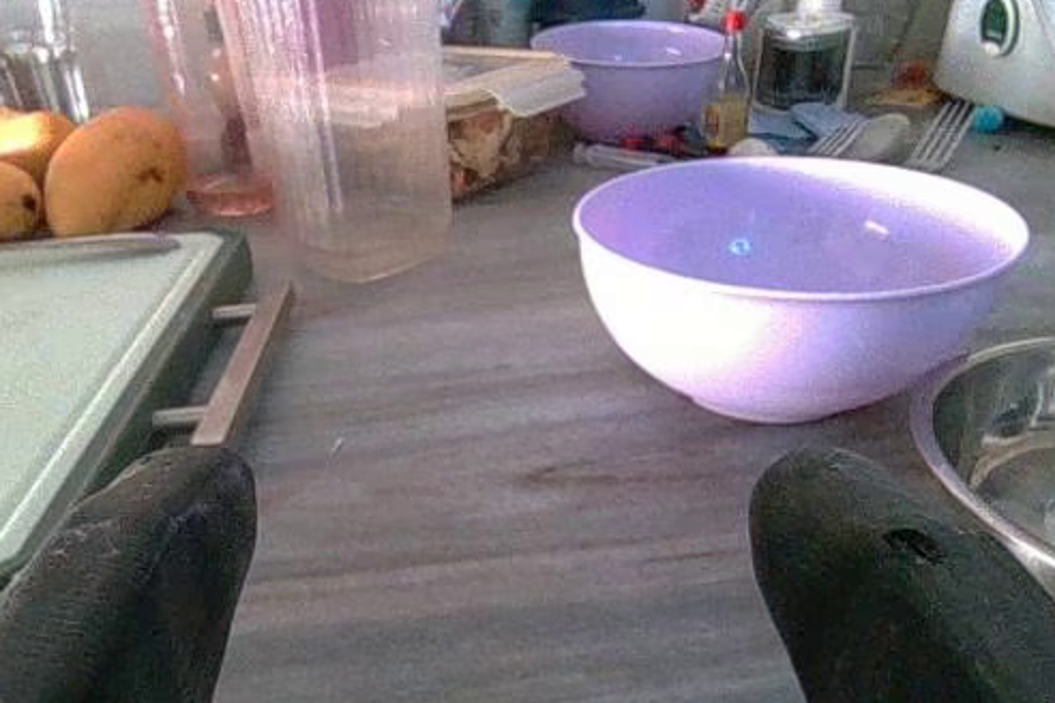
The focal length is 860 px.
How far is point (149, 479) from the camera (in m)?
0.09
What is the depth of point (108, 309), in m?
0.35
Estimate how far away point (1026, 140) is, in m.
0.55
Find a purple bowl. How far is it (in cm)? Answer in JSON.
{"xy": [796, 275], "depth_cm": 32.0}
